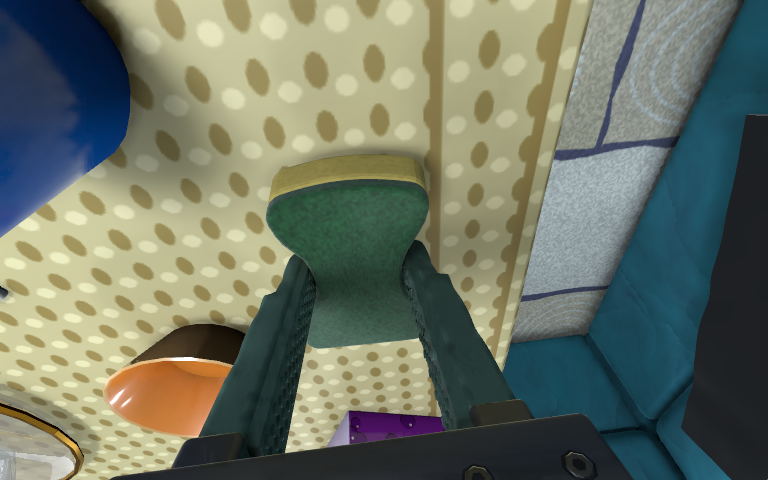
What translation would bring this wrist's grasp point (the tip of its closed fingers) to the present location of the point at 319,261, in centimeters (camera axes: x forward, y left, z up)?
(-2.5, 1.4, 0.2)

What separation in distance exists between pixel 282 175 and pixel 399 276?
6.5cm

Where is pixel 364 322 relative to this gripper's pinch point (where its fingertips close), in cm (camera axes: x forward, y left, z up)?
(0.6, -0.3, -3.1)

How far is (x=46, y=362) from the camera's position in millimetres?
254

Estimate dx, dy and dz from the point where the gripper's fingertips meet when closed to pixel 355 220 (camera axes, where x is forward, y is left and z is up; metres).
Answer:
(-0.034, -0.001, 0.018)

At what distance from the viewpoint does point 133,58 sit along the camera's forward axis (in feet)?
0.456

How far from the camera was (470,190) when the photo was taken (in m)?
0.194

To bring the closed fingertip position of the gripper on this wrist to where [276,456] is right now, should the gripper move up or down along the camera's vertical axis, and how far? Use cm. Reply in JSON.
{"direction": "down", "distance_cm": 2.5}

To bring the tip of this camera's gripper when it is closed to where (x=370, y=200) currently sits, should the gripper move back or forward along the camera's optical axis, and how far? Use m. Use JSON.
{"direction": "back", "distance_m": 0.039}

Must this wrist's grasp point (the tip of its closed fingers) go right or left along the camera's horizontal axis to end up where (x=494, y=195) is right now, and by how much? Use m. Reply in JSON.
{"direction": "right", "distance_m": 0.076}

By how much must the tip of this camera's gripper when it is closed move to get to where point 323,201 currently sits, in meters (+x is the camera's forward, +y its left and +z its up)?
(-0.041, 0.010, 0.025)

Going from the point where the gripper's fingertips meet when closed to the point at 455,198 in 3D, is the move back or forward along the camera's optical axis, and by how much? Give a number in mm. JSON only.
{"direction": "forward", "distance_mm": 29}

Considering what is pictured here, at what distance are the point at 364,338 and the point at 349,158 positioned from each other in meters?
0.094

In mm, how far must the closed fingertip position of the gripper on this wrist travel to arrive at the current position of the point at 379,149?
57

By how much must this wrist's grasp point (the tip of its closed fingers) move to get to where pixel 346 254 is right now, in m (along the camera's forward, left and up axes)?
(-0.024, 0.003, 0.004)

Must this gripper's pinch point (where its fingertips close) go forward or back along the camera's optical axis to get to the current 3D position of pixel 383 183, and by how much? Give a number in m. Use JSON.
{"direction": "back", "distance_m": 0.040}

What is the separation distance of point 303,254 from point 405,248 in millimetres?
41

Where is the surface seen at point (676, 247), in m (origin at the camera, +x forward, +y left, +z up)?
(0.675, -0.573, -0.015)

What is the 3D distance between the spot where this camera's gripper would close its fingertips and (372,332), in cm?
4.0

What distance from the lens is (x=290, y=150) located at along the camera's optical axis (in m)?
0.169
